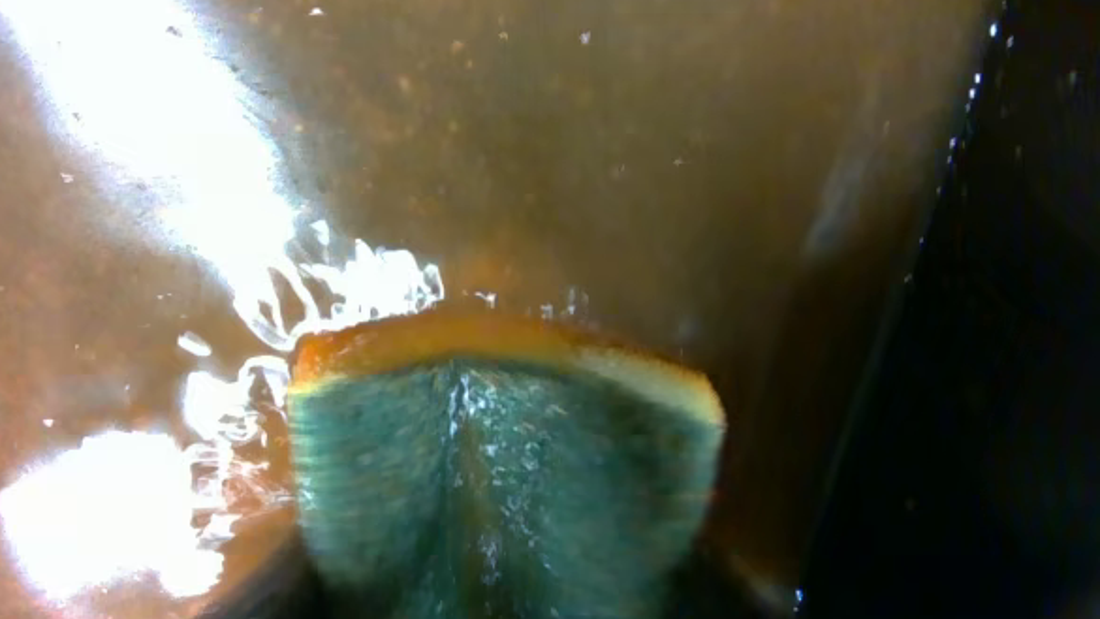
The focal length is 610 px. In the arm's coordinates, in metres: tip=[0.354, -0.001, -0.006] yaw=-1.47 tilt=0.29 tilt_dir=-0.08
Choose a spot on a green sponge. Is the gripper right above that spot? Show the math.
Green sponge: pixel (499, 482)
Where the gripper would land: (494, 509)
Error right in the picture ~ 0.001 m
Error up in the picture ~ 0.007 m
Picture right, in the arm's axes = (cos(yaw), sin(yaw)) = (cos(-1.47), sin(-1.47)) = (0.101, -0.995)
Picture up, in the arm's axes = (-sin(yaw), cos(yaw)) = (0.995, 0.101)
Move = error right * picture right + error up * picture up = 0.001 * (0.101, -0.995) + 0.007 * (0.995, 0.101) = (0.007, 0.000) m
Target = tip + move = (0.354, -0.001) + (0.007, 0.000) = (0.361, -0.001) m
Length of the move = sqrt(0.007**2 + 0.000**2) = 0.007 m
Lined up (within 0.02 m)? 0.007 < 0.02, so yes
